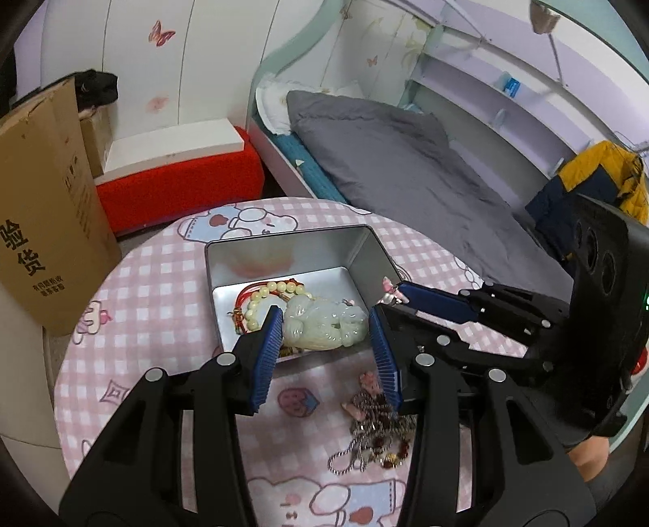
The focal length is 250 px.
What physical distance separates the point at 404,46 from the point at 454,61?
35.2 centimetres

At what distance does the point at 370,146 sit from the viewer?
0.963m

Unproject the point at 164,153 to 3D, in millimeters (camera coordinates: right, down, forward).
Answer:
(-649, -384, 798)

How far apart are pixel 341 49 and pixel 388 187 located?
0.959 meters

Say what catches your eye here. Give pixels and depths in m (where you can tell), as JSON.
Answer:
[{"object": "pink checked round table", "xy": [163, 292], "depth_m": 0.192}, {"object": "grey duvet", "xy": [405, 170], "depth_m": 0.920}, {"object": "cream bead bracelet", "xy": [263, 300]}, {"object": "big cardboard box", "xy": [39, 226]}, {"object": "open grey metal tin", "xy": [284, 246], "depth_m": 0.201}, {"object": "pale green jade carving", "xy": [321, 328], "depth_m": 0.115}]

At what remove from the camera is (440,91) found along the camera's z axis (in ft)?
4.358

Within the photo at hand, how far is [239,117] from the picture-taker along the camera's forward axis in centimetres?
114.4

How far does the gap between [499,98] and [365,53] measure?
84.9 cm

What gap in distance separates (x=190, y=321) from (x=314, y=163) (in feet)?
2.696

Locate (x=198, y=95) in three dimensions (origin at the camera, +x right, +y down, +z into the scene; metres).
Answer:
(-0.609, -0.738, 0.920)

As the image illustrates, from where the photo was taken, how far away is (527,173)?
3.446ft

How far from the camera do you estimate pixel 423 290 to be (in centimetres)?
15.4

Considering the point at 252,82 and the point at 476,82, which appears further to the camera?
the point at 476,82

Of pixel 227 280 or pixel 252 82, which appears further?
pixel 252 82

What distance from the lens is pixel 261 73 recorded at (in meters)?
0.979

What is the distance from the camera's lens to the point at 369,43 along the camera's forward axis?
3.603ft

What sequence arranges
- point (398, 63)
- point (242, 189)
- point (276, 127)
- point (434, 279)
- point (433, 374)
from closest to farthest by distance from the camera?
point (433, 374)
point (434, 279)
point (276, 127)
point (242, 189)
point (398, 63)

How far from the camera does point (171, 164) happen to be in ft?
2.705
